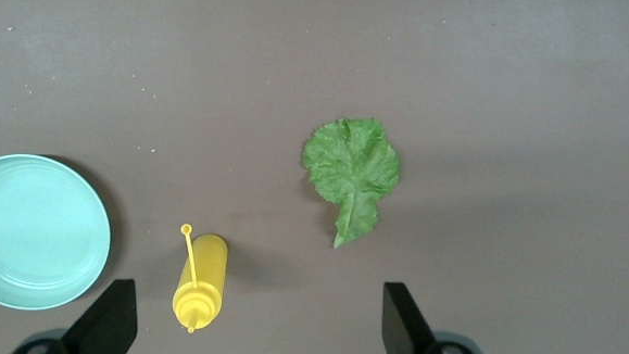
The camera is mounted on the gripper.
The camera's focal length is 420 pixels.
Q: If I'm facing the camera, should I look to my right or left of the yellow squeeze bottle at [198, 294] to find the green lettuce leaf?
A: left
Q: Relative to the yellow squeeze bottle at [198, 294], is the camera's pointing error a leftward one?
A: no
